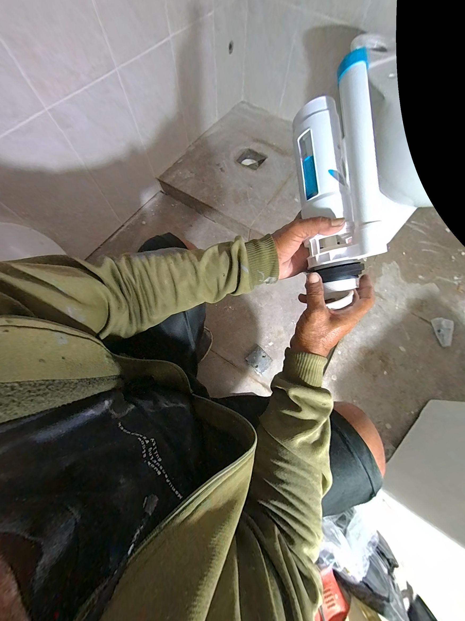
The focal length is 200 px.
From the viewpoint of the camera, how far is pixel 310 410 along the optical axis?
0.270 metres

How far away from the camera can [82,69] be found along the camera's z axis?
20.58 inches

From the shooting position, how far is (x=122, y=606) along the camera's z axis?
0.111 meters

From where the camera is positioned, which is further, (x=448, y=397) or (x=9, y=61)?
(x=448, y=397)

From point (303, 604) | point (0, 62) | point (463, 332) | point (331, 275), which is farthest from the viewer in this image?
point (463, 332)

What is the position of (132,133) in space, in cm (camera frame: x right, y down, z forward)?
(-35.6, -62.9, 70.5)

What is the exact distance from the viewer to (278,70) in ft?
3.177

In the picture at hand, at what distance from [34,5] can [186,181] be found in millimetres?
513

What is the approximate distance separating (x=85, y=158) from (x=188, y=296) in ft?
2.260

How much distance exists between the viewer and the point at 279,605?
176 millimetres

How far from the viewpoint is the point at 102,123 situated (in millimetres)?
625

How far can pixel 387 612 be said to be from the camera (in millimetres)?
416

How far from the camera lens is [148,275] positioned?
29.1 centimetres

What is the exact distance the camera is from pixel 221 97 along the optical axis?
3.231ft

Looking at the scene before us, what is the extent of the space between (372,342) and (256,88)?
4.779ft

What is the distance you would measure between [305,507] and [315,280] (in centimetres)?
29.4

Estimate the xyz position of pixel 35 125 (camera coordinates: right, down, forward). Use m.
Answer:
(-0.505, -0.473, 0.509)

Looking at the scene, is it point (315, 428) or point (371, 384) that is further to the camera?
point (371, 384)

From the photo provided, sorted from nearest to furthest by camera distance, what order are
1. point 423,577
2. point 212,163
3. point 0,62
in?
point 0,62, point 423,577, point 212,163

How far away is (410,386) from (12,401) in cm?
90.2

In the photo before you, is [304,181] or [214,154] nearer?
[304,181]

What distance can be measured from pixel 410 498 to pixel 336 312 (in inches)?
19.97

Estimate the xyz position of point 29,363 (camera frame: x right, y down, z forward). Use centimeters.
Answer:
(-15.3, 4.0, 15.0)
